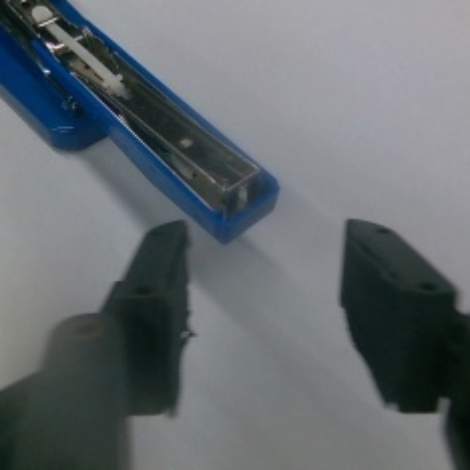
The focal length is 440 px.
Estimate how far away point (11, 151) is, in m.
0.177
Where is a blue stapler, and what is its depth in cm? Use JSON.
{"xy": [87, 95], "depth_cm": 15.6}
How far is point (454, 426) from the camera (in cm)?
6.8
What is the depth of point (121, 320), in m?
0.073
